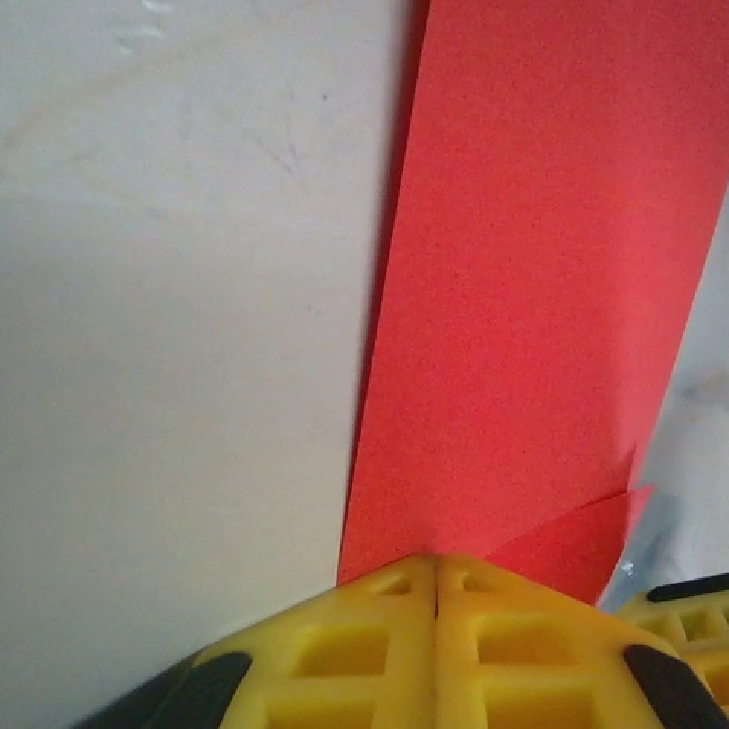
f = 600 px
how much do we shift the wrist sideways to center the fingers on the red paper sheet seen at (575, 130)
1.9 cm right.
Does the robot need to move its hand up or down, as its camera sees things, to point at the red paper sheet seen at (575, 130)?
Up.
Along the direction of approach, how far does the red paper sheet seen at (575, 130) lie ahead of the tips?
Roughly 2.1 cm.
